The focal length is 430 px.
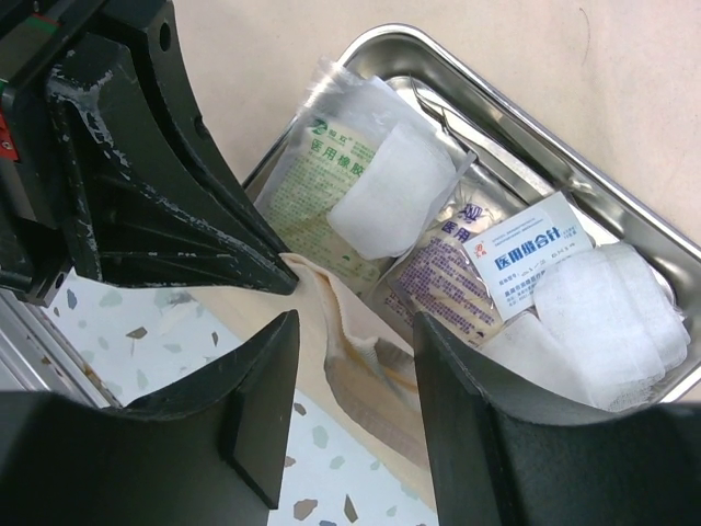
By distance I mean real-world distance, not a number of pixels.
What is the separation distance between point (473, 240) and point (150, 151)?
16.2 cm

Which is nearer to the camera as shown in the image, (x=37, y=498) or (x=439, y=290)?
(x=37, y=498)

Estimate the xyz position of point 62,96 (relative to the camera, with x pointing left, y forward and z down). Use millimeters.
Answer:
(68, 98, -40)

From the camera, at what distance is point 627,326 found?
0.22m

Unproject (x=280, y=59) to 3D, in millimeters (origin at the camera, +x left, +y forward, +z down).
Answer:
(53, 288, -141)

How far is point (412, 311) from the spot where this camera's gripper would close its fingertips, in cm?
10.4

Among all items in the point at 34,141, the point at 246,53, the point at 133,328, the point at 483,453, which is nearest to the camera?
the point at 483,453

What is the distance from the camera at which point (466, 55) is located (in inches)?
10.24

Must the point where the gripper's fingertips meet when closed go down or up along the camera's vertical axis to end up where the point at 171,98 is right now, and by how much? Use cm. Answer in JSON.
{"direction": "up", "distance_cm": 7.2}

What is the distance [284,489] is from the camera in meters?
0.30

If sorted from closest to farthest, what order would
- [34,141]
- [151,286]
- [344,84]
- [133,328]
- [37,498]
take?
1. [37,498]
2. [34,141]
3. [151,286]
4. [344,84]
5. [133,328]

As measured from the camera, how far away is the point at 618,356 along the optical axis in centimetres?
21.6

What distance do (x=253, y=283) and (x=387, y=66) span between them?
0.510 ft

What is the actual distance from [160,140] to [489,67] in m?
0.20

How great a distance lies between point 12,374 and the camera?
346 millimetres

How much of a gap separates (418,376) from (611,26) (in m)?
0.23

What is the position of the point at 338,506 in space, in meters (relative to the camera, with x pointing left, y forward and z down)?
(0.014, 0.286, 0.158)

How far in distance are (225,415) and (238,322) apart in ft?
0.78

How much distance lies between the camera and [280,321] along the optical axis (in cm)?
13.1

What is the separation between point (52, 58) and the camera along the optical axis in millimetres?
98

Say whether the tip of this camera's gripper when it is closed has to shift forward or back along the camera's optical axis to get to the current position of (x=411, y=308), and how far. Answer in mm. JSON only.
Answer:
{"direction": "forward", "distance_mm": 99}

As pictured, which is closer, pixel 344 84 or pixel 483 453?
pixel 483 453

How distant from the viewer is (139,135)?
0.394 ft

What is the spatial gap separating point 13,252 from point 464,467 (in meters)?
0.15

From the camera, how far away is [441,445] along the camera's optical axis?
0.10 meters

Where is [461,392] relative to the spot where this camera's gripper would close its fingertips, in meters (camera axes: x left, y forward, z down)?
(-0.021, -0.069, 0.005)

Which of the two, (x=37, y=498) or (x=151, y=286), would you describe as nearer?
(x=37, y=498)
